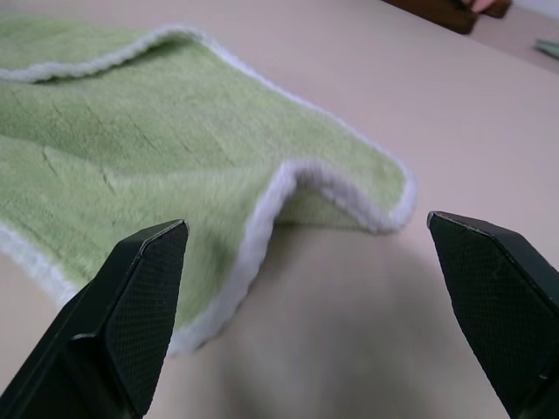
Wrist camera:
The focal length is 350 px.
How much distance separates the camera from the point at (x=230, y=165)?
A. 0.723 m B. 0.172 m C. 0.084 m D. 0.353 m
B
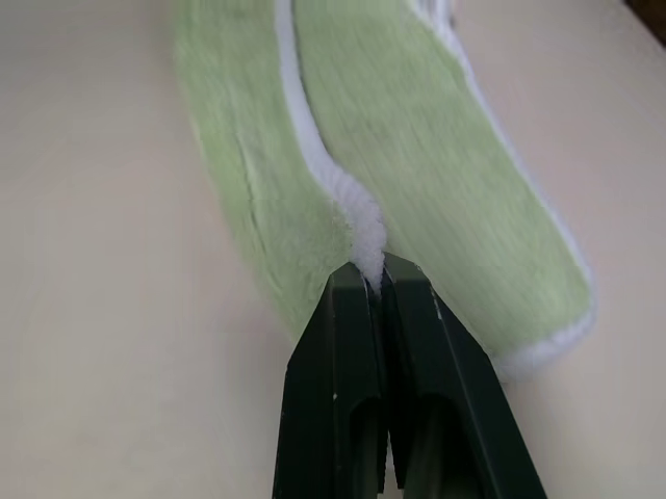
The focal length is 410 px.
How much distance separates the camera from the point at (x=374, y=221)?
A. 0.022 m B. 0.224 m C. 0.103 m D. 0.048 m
C
